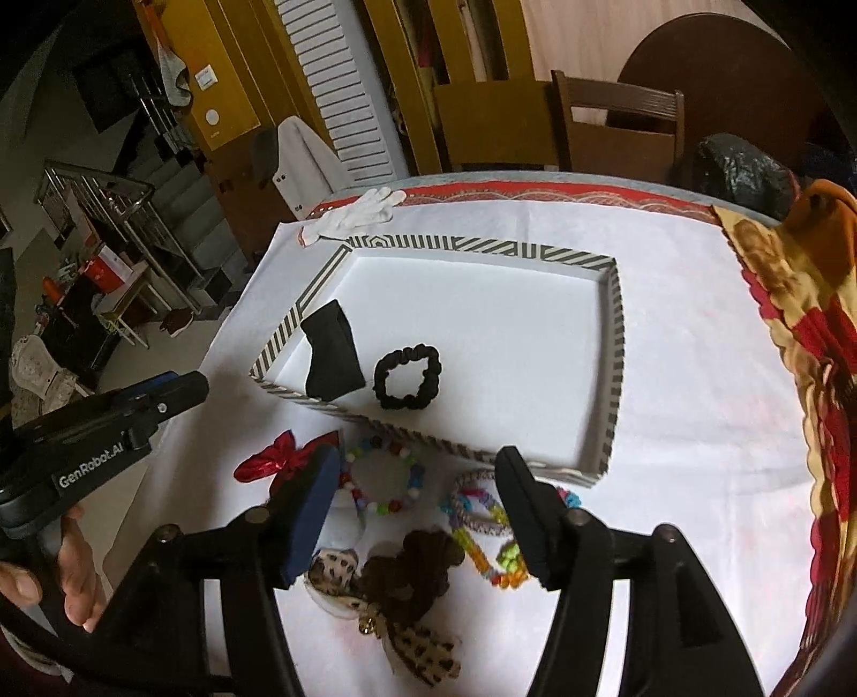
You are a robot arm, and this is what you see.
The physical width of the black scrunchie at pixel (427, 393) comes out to 5.6 centimetres.
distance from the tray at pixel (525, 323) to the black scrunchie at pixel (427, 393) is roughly 11.8 centimetres
